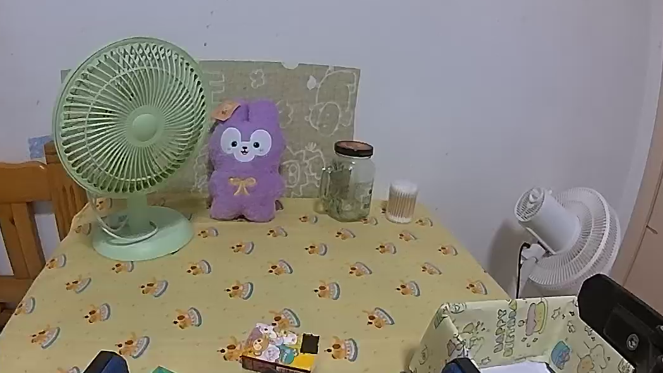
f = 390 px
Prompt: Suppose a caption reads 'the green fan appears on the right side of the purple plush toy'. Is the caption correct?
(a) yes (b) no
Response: (b) no

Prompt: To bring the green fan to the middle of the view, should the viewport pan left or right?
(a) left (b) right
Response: (a) left

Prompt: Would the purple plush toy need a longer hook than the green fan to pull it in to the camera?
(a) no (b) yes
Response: (b) yes

